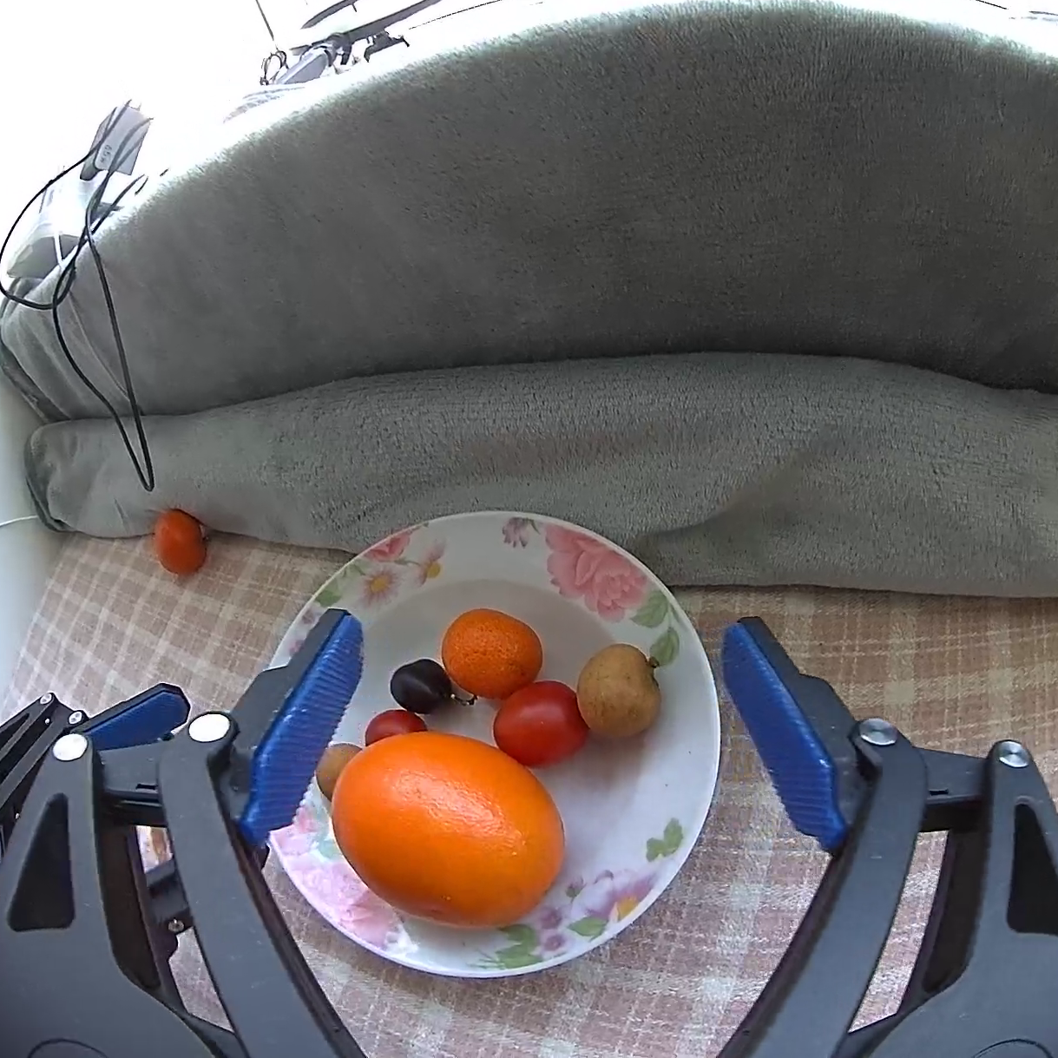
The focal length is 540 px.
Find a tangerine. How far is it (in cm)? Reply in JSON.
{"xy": [492, 653], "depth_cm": 17.7}
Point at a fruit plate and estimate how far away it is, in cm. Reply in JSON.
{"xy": [697, 694], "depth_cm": 15.5}
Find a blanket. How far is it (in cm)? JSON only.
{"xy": [623, 451], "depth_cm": 19.4}
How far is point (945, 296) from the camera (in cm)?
13.3
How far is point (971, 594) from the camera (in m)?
0.16
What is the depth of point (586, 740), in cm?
16.4
